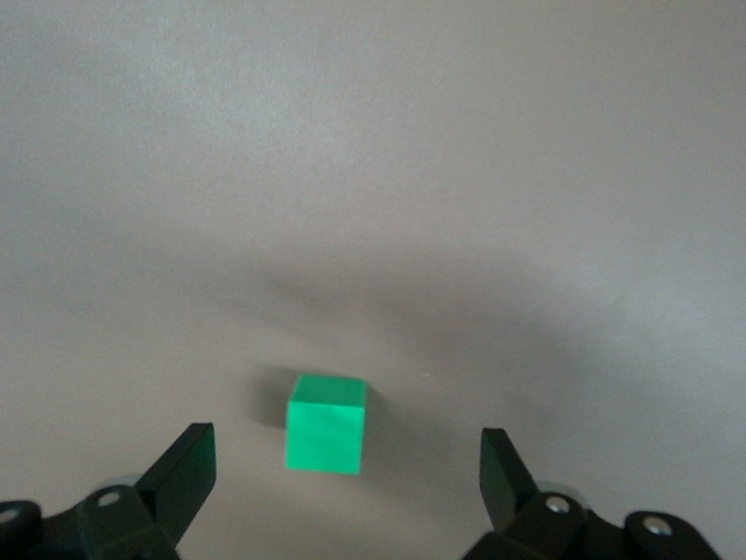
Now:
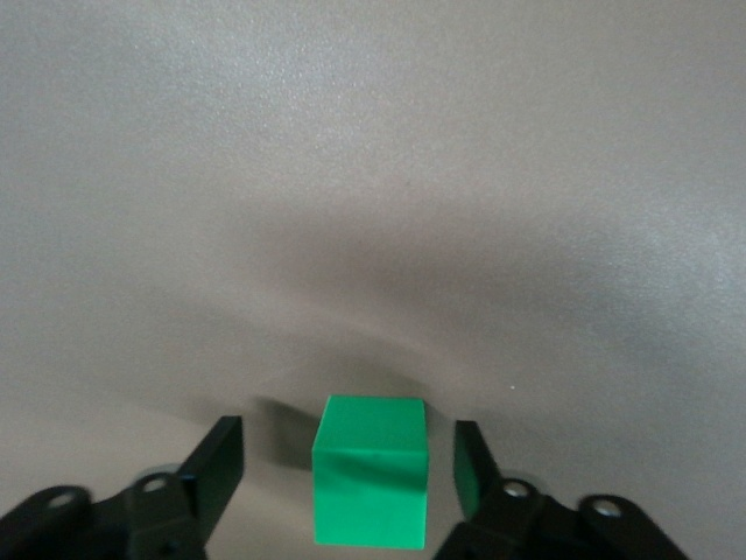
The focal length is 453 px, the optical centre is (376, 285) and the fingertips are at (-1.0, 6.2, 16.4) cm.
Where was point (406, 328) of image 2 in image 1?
[357, 330]
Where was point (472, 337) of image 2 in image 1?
[404, 339]
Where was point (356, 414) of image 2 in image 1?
[317, 386]
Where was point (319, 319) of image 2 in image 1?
[291, 321]
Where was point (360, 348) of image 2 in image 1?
[324, 342]
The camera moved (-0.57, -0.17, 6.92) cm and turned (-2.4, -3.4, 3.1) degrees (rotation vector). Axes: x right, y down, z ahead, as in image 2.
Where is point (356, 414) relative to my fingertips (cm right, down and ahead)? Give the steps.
In image 1: (317, 386)
Lens distortion: small
Corrected for the turn = (317, 386) rotated by (2.4, 3.4, -3.1) degrees = (349, 368)
Shift in y = 368 − 414 = -46 px
Pixels from centre = 368 − 285 = 83 px
Depth = (focal length × move down − pixels from centre × move ahead) ÷ shift = (453 × (-0.17) − 83 × 6.92) ÷ (-46) = (-77.01 − 574.36) ÷ (-46) = -651.37 ÷ (-46) = 14.2 cm
Right of the camera = (x − centre x) × depth ÷ focal length = (356 − 376) × 14.2 ÷ 453 = -0.6 cm
Down from the camera = (y − centre y) × depth ÷ focal length = (414 − 285) × 14.2 ÷ 453 = 4.0 cm
Offset = (right, down, depth) − fingertips = (-0.6, 4.0, 14.2) − (-1.0, 6.2, 16.4) = (0.4, -2.2, -2.2) cm
Is that point where the fingertips would close? no
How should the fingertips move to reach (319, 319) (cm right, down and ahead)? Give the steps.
In image 1: (291, 321)
Lens distortion: small
Corrected for the turn = (291, 321) rotated by (2.4, 3.4, -3.1) degrees = (320, 305)
Shift in y = 305 − 319 = -14 px
Pixels from centre = 305 − 285 = 20 px
Depth = (focal length × move down − pixels from centre × move ahead) ÷ shift = (453 × (-0.17) − 20 × 6.92) ÷ (-14) = (-77.01 − 138.4) ÷ (-14) = -215.41 ÷ (-14) = 15.4 cm
Right of the camera = (x − centre x) × depth ÷ focal length = (319 − 376) × 15.4 ÷ 453 = -1.9 cm
Down from the camera = (y − centre y) × depth ÷ focal length = (319 − 285) × 15.4 ÷ 453 = 1.2 cm
Offset = (right, down, depth) − fingertips = (-1.9, 1.2, 15.4) − (-1.0, 6.2, 16.4) = (-0.9, -5.0, -1.0) cm
Is that point where the fingertips would close? no
